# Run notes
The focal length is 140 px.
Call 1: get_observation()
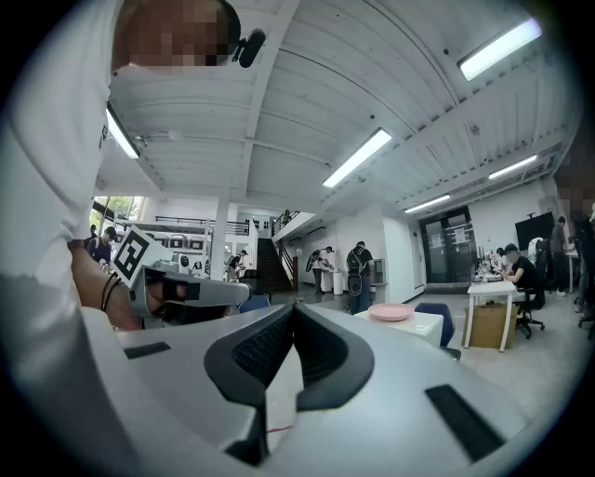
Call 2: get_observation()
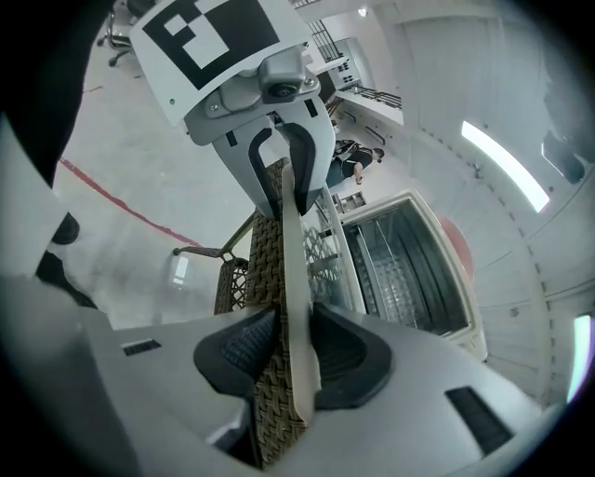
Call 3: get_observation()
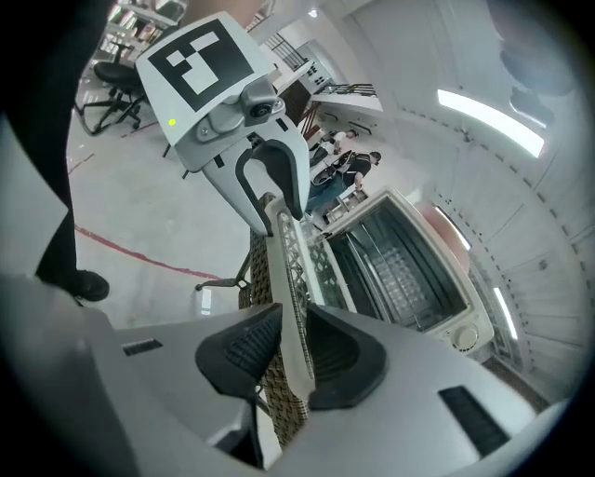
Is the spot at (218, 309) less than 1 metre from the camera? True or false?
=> true
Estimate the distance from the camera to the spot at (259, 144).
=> 0.13 metres
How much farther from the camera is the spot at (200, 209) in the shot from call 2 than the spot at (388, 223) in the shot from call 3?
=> 0.33 metres
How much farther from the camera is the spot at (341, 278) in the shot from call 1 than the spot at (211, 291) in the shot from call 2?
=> 3.55 metres
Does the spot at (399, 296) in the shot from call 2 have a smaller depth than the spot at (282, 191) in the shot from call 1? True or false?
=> true
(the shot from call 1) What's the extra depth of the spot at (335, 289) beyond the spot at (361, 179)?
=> 2.19 metres
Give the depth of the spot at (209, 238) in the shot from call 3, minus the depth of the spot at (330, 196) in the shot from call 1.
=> -2.53 metres
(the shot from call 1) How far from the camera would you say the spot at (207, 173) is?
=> 2.30 metres
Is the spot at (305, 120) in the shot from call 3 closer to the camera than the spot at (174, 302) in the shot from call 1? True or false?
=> false
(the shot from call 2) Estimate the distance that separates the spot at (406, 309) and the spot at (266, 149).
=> 2.76 metres
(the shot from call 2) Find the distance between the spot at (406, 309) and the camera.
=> 0.37 metres
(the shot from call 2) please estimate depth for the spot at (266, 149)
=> 2.25 metres
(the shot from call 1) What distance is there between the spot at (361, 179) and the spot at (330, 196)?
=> 1.36 metres
